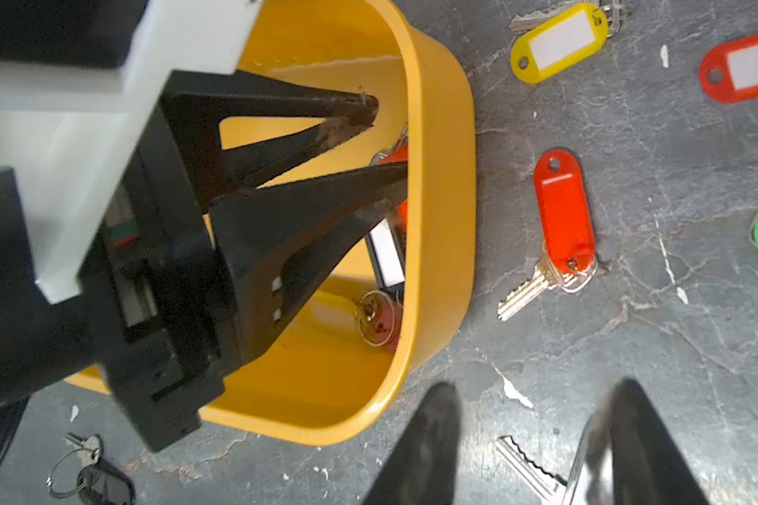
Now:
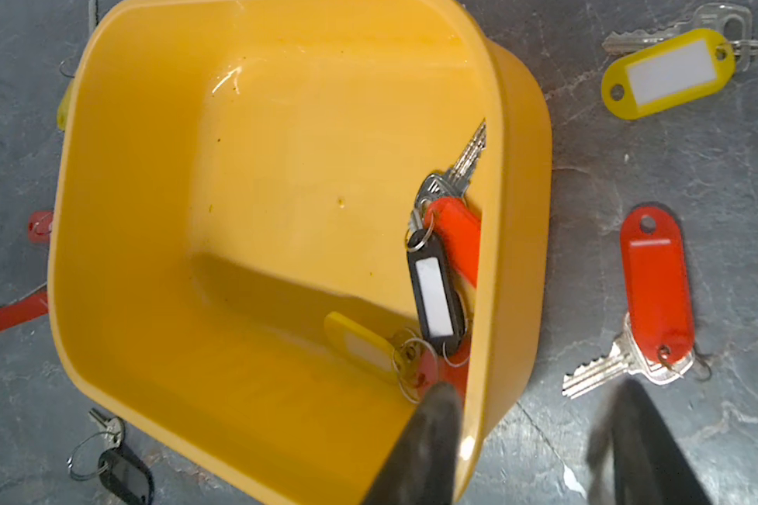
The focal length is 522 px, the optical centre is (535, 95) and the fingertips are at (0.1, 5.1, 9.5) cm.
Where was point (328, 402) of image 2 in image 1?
[299, 360]
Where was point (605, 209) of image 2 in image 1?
[521, 159]
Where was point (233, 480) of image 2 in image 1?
[235, 423]
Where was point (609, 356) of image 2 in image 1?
[533, 278]
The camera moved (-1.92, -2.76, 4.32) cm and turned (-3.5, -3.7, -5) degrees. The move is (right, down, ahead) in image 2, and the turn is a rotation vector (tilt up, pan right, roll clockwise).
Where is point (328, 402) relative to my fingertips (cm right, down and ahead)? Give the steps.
Match in image 1: (299, 360)
Lens distortion: small
Without the rotation = (299, 360) rotated by (3.5, 3.7, 5) degrees = (325, 296)
Parallax in y = 296 - 402 = -106 px
Pixels from centre = 296 - 95 = 201 px
Depth = (focal length · move down - pixels from centre · move ahead) / parallax = (522 · (-2.76) - 201 · 4.32) / (-106) = (-1440.72 - 868.32) / (-106) = -2309.04 / (-106) = 21.8 cm
Right of the camera ≈ -8.6 cm
Down from the camera ≈ 12.0 cm
From the fingertips = (right, down, depth) - fingertips = (-8.6, 12.0, 21.8) - (0.1, 5.1, 9.5) = (-8.7, 6.9, 12.3) cm
Between the fingers? no
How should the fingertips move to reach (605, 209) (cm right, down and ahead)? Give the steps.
Match in image 1: (521, 159)
Lens distortion: small
Without the rotation = (521, 159) rotated by (3.5, 3.7, 5) degrees = (551, 127)
Parallax in y = 127 - 209 = -82 px
Pixels from centre = 127 - 95 = 32 px
Depth = (focal length · move down - pixels from centre · move ahead) / parallax = (522 · (-2.76) - 32 · 4.32) / (-82) = (-1440.72 - 138.24) / (-82) = -1578.96 / (-82) = 19.3 cm
Right of the camera ≈ 2.6 cm
Down from the camera ≈ 3.9 cm
From the fingertips = (right, down, depth) - fingertips = (2.6, 3.9, 19.3) - (0.1, 5.1, 9.5) = (2.5, -1.2, 9.8) cm
Between the fingers? no
